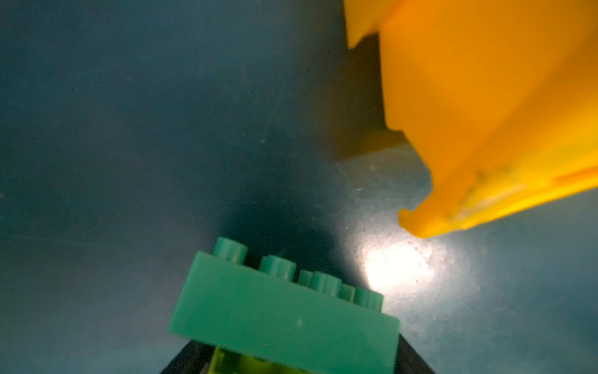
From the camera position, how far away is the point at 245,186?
8.3 cm

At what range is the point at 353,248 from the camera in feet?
0.302

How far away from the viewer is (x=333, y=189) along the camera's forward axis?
0.086m

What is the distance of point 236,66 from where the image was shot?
74 mm

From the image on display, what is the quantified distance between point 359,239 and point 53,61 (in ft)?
0.394

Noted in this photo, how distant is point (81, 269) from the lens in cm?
8.4

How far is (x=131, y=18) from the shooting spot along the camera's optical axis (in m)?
0.069

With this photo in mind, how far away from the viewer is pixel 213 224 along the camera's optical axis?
85 mm

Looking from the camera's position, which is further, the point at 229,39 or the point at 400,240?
the point at 400,240

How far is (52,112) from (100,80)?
0.020 metres

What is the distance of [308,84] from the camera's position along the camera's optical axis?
0.077 m

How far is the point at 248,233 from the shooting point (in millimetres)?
87

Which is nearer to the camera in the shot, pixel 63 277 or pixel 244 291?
pixel 244 291

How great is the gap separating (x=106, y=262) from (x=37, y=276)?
28mm

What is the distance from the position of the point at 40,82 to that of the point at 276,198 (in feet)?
0.275

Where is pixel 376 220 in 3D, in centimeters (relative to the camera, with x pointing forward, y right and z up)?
(9.0, 3.2, -1.3)

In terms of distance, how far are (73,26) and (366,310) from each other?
0.400ft

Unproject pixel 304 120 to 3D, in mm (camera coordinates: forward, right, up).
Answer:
(79, 2, 22)

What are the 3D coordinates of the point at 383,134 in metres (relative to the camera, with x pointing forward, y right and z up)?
(0.083, 0.031, 0.018)

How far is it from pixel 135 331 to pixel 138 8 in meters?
0.116

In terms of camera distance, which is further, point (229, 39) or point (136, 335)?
point (136, 335)
